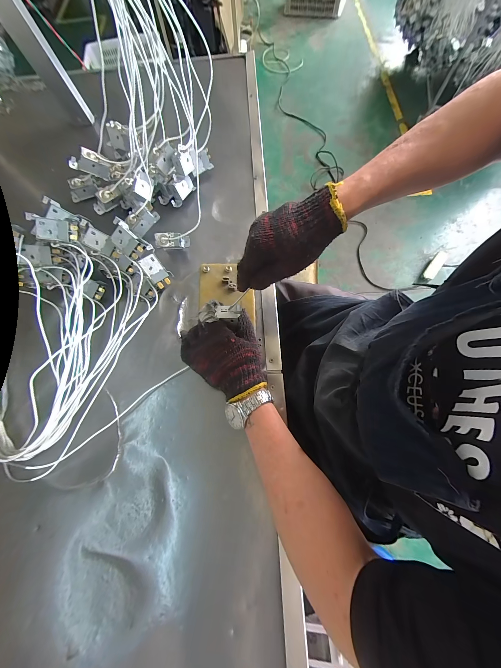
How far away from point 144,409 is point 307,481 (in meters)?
0.255

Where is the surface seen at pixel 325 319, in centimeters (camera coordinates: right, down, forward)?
(15.5, -2.9, 47.0)

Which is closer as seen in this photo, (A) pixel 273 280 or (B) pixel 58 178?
(A) pixel 273 280

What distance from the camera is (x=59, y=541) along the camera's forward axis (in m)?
0.306

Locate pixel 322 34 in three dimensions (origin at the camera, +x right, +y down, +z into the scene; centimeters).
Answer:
(50.1, -209.3, 159.8)

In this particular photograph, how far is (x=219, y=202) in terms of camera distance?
0.480 meters

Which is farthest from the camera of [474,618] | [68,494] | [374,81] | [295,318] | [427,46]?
[374,81]

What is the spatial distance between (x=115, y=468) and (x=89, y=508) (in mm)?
61

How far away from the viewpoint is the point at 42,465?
324 mm

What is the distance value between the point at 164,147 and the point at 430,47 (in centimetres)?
161.4

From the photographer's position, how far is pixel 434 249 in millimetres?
1245

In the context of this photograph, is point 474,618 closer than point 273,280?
Yes

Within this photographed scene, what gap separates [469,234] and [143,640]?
190.1 cm

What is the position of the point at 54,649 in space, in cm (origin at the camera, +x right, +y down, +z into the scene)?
(-23.5, 37.7, 27.4)

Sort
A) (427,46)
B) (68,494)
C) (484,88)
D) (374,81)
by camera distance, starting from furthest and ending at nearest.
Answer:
1. (374,81)
2. (427,46)
3. (68,494)
4. (484,88)

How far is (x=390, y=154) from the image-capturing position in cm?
24.2

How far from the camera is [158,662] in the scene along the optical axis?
10.87 inches

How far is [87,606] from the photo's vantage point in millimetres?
288

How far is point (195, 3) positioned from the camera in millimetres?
1477

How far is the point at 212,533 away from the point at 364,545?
192 mm

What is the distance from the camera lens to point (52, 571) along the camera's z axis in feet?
0.976

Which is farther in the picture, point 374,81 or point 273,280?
point 374,81

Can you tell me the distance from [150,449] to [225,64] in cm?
91.7
